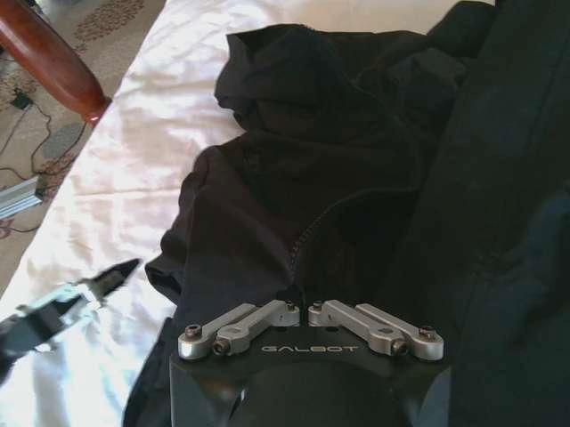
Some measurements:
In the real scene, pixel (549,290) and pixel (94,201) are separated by 49 cm, point to point.
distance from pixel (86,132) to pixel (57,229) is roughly 154 cm
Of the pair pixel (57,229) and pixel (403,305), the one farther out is pixel (57,229).
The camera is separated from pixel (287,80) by 38 cm.
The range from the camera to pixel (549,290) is 23 cm.
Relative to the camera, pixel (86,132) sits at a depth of 176 cm.
